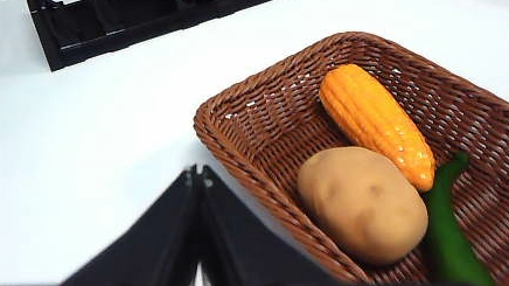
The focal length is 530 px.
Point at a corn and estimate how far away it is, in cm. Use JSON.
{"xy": [376, 124], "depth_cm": 39.9}
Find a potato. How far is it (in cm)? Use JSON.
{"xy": [363, 204], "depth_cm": 33.2}
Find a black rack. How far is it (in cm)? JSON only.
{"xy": [121, 11], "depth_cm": 66.8}
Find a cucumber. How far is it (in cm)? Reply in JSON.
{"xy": [446, 229], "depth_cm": 34.8}
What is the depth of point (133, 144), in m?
0.501
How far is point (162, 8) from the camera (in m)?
0.659
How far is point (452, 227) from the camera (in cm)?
34.9
